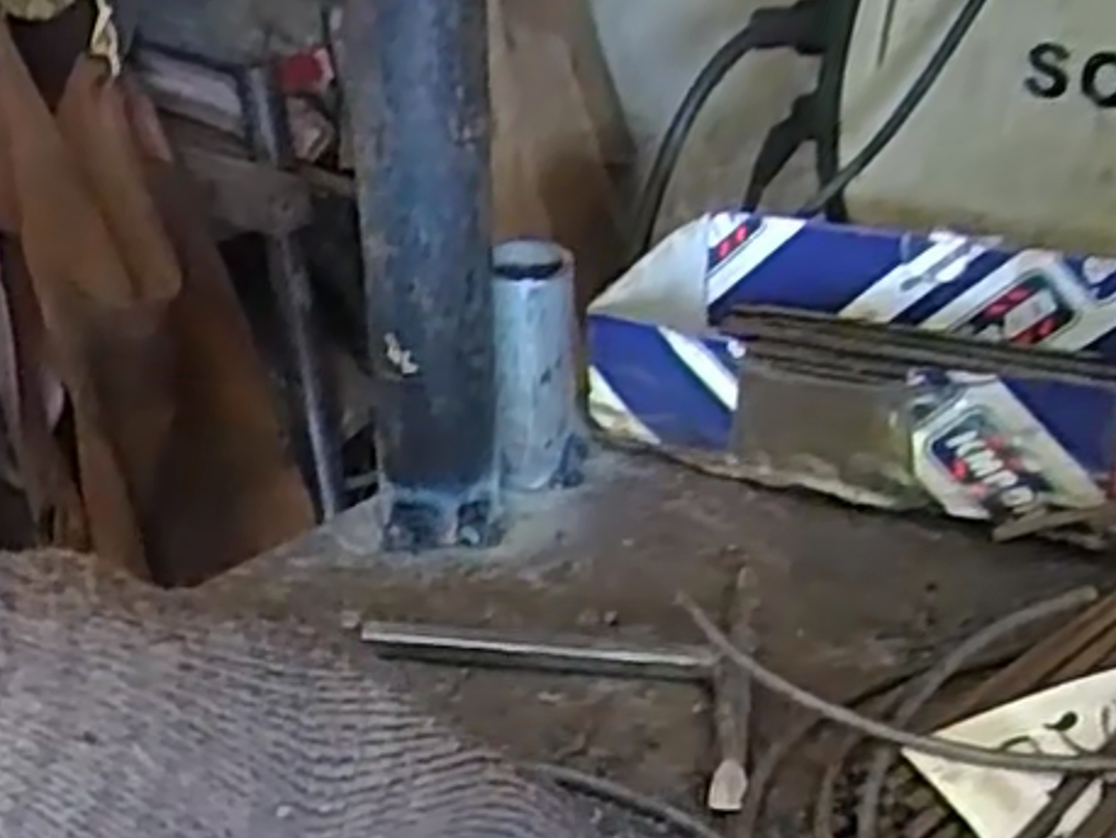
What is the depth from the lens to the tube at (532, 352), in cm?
61.6
